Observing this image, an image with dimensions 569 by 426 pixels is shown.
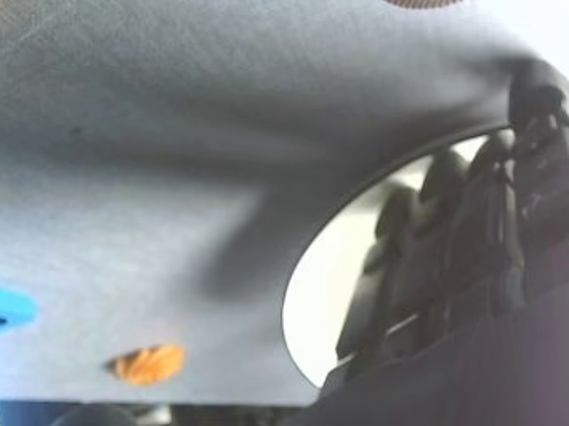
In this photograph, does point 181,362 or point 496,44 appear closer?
point 496,44

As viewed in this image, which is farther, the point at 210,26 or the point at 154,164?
the point at 154,164

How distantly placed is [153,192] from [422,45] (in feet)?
0.300

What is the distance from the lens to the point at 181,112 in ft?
0.468

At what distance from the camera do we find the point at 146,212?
183mm

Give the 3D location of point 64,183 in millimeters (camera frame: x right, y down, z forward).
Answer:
(-59, -8, 157)

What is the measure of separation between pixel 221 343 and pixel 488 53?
0.260 m

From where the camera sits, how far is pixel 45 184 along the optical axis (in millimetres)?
155

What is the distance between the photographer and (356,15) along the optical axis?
128mm

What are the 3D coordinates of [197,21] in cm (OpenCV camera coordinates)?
(-1.7, -3.9, 11.9)

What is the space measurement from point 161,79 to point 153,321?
17.6 cm

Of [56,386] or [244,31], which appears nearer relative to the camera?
[244,31]

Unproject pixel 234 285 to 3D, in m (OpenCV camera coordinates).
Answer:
(-0.024, 0.036, 0.262)

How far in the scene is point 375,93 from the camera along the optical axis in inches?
6.16

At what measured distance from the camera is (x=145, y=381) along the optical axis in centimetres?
33.1

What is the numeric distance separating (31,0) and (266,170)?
0.086 metres

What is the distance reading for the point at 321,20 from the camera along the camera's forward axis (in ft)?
0.415

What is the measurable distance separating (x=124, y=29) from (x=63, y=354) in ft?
0.729

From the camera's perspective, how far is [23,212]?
165 mm

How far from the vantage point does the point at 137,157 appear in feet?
0.510

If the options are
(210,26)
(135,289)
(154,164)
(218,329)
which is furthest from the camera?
(218,329)

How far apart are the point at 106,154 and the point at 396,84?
0.082 m

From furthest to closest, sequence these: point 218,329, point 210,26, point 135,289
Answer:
point 218,329, point 135,289, point 210,26
